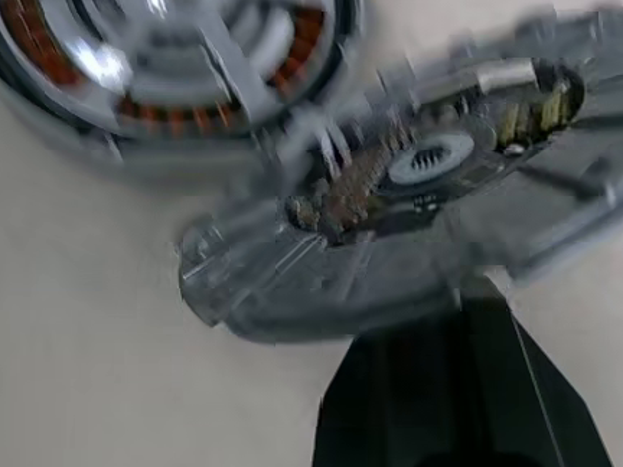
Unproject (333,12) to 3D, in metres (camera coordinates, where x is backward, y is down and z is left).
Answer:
(-0.157, -0.062, -0.006)

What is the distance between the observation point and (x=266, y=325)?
0.080 meters

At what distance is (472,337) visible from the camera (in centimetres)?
6.7

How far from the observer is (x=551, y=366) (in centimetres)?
6.6

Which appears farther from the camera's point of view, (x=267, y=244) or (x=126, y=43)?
(x=126, y=43)

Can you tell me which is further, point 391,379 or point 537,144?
point 537,144

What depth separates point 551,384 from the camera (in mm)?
64

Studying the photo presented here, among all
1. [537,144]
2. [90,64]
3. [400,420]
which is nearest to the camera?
[400,420]

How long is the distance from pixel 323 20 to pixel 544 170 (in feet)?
0.310

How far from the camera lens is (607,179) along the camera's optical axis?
6.9 cm

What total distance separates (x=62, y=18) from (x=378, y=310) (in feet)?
0.383

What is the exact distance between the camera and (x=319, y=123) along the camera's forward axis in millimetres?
114

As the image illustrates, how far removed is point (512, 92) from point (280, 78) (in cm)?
7.2

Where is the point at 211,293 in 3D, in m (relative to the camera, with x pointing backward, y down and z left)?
(-0.089, 0.009, 0.015)

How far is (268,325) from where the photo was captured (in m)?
0.080

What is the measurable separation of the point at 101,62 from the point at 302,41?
5.1 centimetres

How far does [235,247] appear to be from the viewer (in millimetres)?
97

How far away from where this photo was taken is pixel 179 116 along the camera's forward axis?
0.481 feet

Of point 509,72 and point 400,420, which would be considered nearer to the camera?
point 400,420

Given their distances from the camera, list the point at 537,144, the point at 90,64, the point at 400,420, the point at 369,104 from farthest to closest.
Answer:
the point at 90,64
the point at 369,104
the point at 537,144
the point at 400,420

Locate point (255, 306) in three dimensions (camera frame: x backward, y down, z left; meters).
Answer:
(-0.083, 0.011, 0.008)

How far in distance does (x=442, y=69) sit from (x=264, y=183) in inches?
1.64

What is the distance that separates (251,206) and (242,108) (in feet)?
0.176
